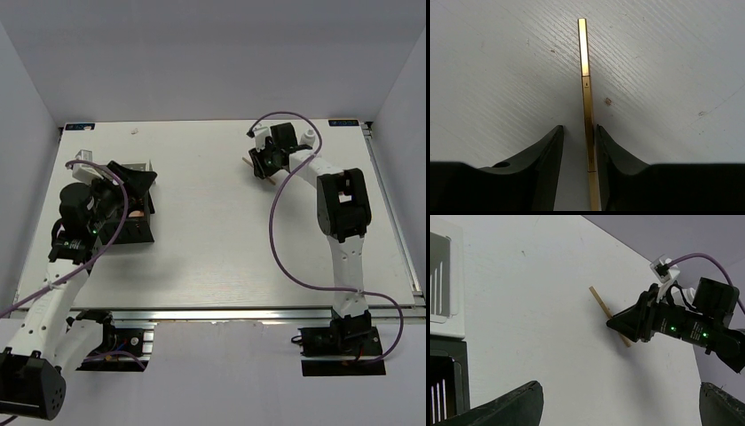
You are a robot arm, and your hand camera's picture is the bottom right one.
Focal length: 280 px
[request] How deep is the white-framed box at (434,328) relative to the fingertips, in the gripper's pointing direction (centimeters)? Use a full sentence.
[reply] Ignoring sideways offset, the white-framed box at (434,328) is ahead of the fingertips along the tool axis by 6.6 cm.
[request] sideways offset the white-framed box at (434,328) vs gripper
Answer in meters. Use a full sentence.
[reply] With respect to the gripper tips, the lateral displacement of the white-framed box at (434,328) is 0.142 m left.
